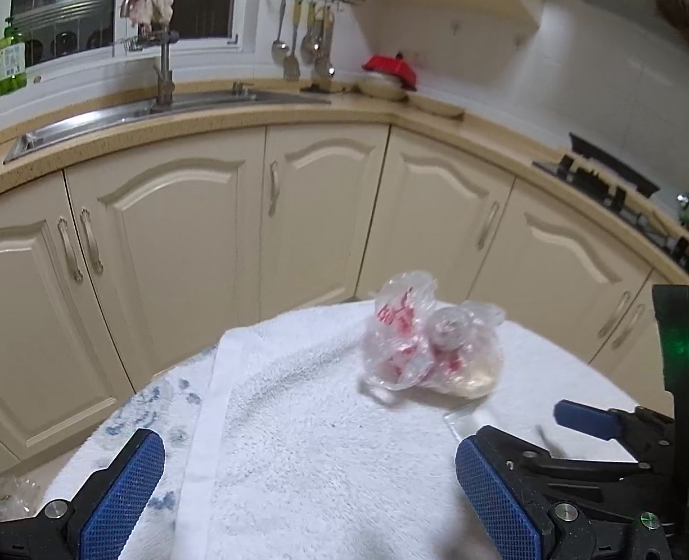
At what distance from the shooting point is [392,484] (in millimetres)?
229

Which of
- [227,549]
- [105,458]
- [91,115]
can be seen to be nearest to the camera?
[227,549]

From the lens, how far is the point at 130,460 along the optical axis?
3.13 inches

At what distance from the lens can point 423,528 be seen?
0.203 meters

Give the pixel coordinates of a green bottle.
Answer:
(8,59)

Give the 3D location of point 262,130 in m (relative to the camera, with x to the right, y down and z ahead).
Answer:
(-0.183, -0.360, 0.793)

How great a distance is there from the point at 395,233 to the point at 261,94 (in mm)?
643

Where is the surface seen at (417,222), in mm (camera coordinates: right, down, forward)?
(230, -185, 1121)

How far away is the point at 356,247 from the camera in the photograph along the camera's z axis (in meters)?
1.274

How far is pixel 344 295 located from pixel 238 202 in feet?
2.127

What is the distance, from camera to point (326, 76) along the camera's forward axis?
4.496ft

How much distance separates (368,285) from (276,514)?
1192mm

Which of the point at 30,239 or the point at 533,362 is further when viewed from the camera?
the point at 30,239

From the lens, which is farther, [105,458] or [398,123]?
[398,123]

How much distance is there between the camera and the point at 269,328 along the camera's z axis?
1.085ft

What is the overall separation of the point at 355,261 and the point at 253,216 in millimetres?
506

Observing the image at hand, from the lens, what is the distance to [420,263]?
1.167 m

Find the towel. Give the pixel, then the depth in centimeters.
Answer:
[307, 476], 22.4 centimeters

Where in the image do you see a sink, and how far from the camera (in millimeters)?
[127,116], 708 millimeters

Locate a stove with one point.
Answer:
[606, 179]

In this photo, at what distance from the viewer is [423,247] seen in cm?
114.1
